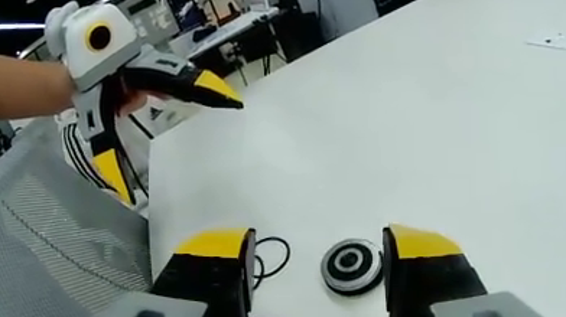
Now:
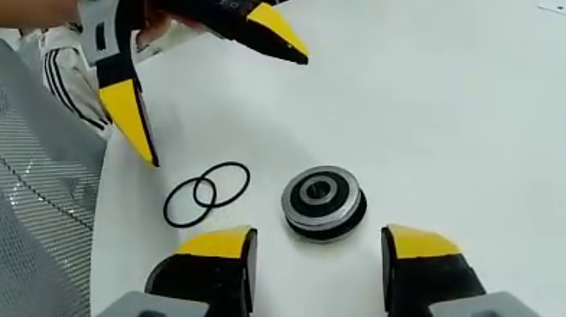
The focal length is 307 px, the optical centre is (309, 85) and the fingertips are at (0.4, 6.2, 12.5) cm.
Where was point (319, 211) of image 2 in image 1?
[351, 276]
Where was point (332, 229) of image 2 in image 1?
[362, 288]
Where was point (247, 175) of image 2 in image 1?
[287, 247]
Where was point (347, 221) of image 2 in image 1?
[373, 280]
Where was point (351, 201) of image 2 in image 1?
[375, 264]
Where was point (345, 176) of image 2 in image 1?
[368, 245]
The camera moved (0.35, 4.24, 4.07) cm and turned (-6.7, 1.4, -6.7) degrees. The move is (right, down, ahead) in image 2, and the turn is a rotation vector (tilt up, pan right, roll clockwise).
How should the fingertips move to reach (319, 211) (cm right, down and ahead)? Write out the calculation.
Match in image 1: (351, 276)
Lens distortion: too large to triangulate
Estimated depth: about 14.5 cm
Right of the camera: about 0.5 cm
Down from the camera: about 6.3 cm
Offset = (right, down, depth) - fingertips = (0.5, 6.3, 14.5) - (0.4, 6.2, 12.5) = (0.1, 0.1, 2.0) cm
If I closed now, would that point be between the fingertips? no
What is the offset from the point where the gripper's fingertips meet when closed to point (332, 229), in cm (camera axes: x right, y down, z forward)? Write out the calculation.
Match in image 1: (362, 288)
Lens distortion: too large to triangulate
Estimated depth: about 14.0 cm
Right of the camera: about 1.1 cm
Down from the camera: about 7.2 cm
Offset = (right, down, depth) - fingertips = (1.1, 7.2, 14.0) - (0.4, 6.2, 12.5) = (0.7, 1.0, 1.5) cm
If I closed now, would that point be between the fingertips? maybe
